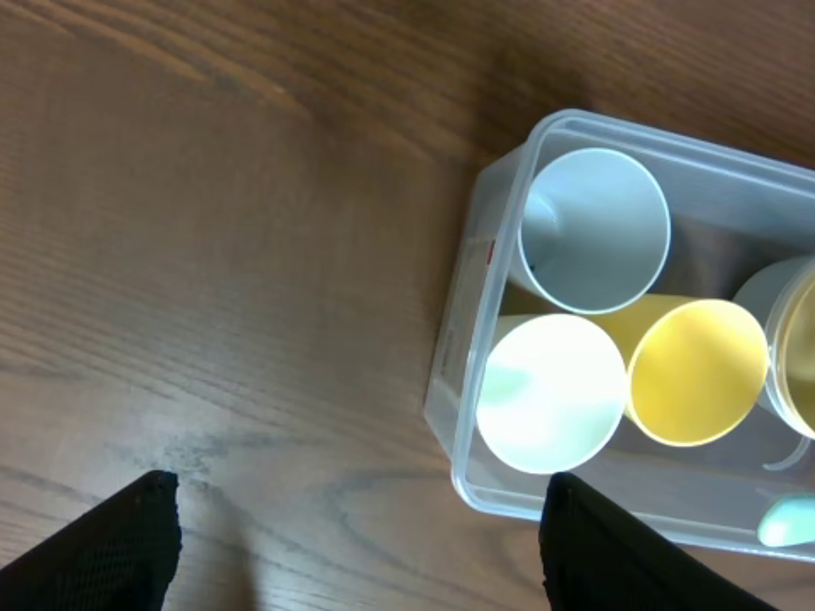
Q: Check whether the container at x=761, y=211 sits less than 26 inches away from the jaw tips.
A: Yes
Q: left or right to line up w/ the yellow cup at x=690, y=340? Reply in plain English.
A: Right, I think.
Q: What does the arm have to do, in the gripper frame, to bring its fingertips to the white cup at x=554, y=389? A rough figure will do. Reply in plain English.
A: The hand-frame displacement from the fingertips to the white cup at x=554, y=389 is 4 inches right, 3 inches down and 6 inches forward.
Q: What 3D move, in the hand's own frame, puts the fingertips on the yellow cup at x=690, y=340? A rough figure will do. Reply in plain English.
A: It's 7 inches right, 3 inches down and 7 inches forward in the gripper's frame.
